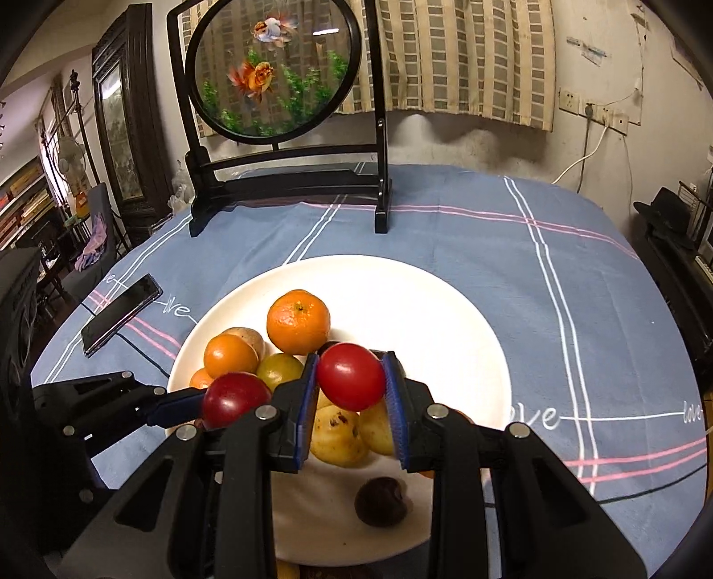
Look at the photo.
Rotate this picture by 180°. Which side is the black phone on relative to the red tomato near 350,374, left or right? right
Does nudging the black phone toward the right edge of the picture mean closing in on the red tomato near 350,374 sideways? yes
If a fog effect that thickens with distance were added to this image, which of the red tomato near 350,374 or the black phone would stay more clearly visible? the red tomato
